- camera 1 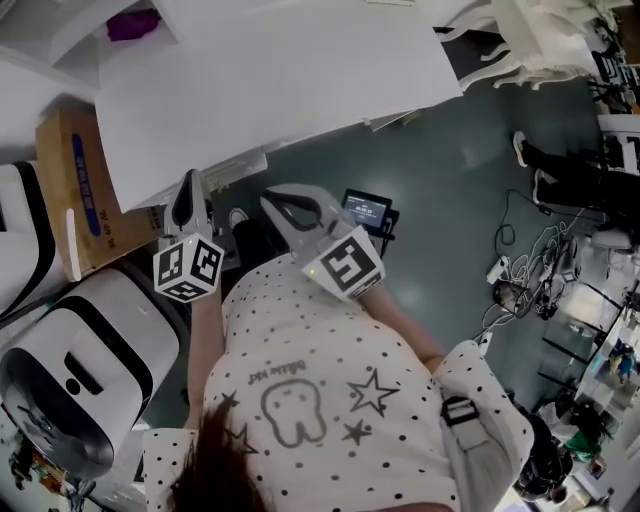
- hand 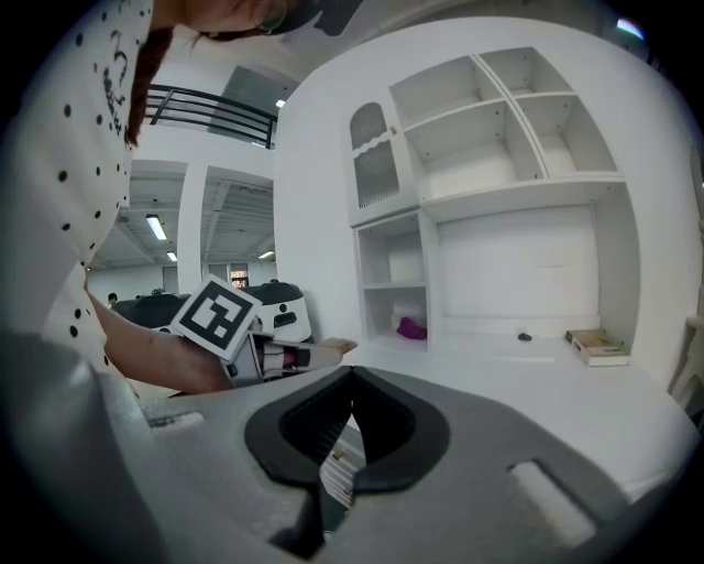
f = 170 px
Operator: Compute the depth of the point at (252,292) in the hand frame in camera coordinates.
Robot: It's about 881 millimeters away.
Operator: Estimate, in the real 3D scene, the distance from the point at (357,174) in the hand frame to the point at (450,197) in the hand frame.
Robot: Roughly 389 millimeters in a straight line.
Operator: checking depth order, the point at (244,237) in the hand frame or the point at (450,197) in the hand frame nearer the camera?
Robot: The point at (450,197) in the hand frame, I think.
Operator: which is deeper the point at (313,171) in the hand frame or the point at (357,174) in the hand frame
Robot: The point at (313,171) in the hand frame, I'd say.
